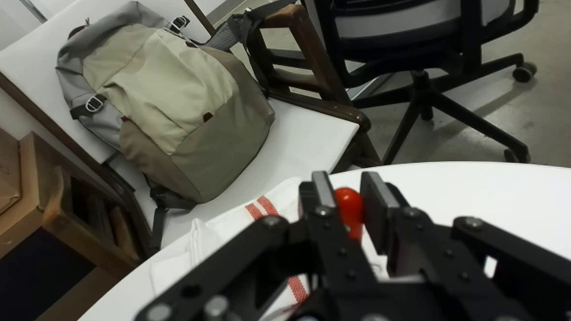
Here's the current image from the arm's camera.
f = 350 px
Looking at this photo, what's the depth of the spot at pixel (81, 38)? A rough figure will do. The depth of the spot at pixel (81, 38) is 73 centimetres.
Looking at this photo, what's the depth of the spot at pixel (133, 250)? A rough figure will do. The depth of the spot at pixel (133, 250) is 68 centimetres.
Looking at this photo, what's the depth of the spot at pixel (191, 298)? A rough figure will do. The depth of the spot at pixel (191, 298) is 9 centimetres.
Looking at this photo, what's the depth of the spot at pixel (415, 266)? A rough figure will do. The depth of the spot at pixel (415, 266) is 11 centimetres.
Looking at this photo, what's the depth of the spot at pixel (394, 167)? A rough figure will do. The depth of the spot at pixel (394, 167) is 38 centimetres.
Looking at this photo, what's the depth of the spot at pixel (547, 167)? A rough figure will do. The depth of the spot at pixel (547, 167) is 32 centimetres.
